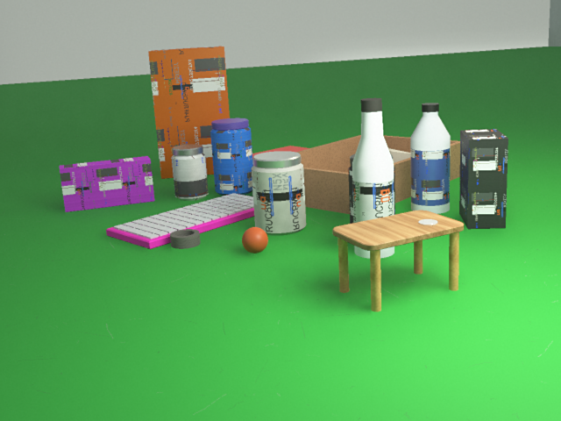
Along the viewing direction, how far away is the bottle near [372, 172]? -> 99.5 cm
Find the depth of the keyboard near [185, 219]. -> 123.3 cm
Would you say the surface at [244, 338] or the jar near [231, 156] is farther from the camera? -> the jar near [231, 156]
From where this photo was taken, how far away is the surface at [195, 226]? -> 119.6 cm
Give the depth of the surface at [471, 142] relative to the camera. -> 110.3 cm
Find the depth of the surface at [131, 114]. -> 298.1 cm
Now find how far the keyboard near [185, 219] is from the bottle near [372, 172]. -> 39.1 cm
